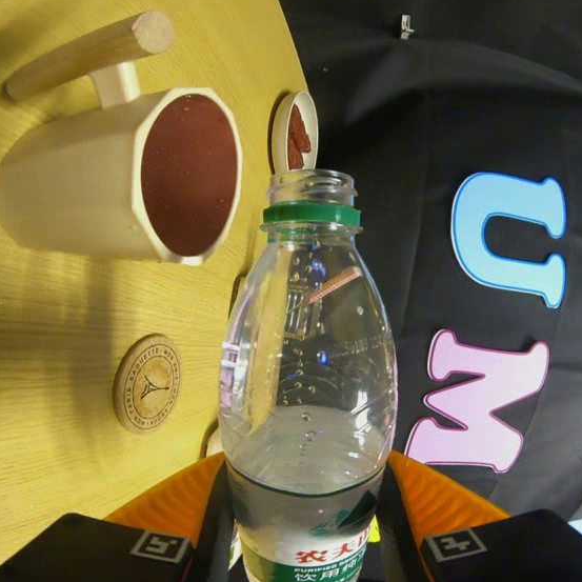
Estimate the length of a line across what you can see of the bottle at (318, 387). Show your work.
Physical size ≈ 5.4 cm
Endpoints: (220, 385), (395, 389)
Apparent size = √((395 - 220)² + (389 - 385)²) = 175 px
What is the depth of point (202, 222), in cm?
12.1
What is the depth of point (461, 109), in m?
0.654
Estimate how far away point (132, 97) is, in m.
0.067
